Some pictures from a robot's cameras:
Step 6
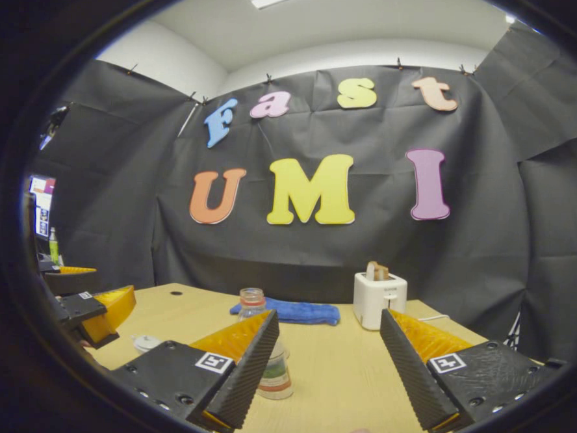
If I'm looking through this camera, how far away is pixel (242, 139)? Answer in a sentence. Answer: From the lens, pixel (242, 139) is about 100.3 cm away.
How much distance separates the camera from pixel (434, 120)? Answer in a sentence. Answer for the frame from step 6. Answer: Pixel (434, 120) is at a depth of 63.3 cm.
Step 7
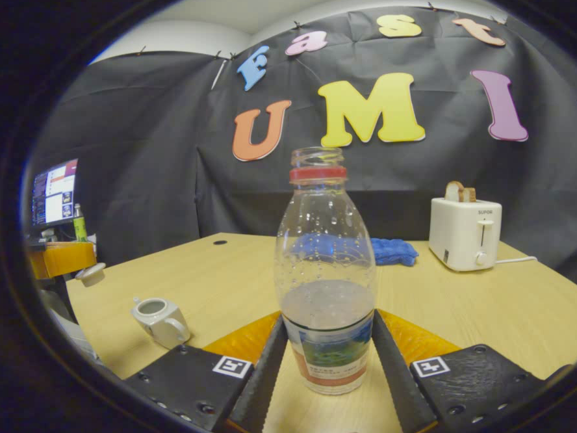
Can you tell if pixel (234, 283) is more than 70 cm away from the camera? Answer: no
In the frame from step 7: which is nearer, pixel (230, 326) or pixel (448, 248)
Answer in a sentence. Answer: Looking at pixel (230, 326) and pixel (448, 248), the camera sits closer to pixel (230, 326).
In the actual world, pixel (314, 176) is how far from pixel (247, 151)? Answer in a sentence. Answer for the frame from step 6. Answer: In the real scene, pixel (314, 176) and pixel (247, 151) are separated by 39.7 cm, point to point.
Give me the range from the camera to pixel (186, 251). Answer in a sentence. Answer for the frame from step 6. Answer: Pixel (186, 251) lies at roughly 95.0 cm from the camera.
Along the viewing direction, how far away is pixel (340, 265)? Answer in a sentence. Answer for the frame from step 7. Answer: From the lens, pixel (340, 265) is about 9.5 cm away.
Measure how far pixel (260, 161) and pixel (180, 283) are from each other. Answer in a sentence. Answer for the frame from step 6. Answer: The vector from pixel (260, 161) to pixel (180, 283) has a length of 81.4 cm.
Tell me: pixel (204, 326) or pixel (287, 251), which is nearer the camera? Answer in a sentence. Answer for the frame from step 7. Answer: Between pixel (204, 326) and pixel (287, 251), the lens is nearest to pixel (287, 251).
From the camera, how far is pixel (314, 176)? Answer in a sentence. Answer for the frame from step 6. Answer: From the lens, pixel (314, 176) is about 78.9 cm away.
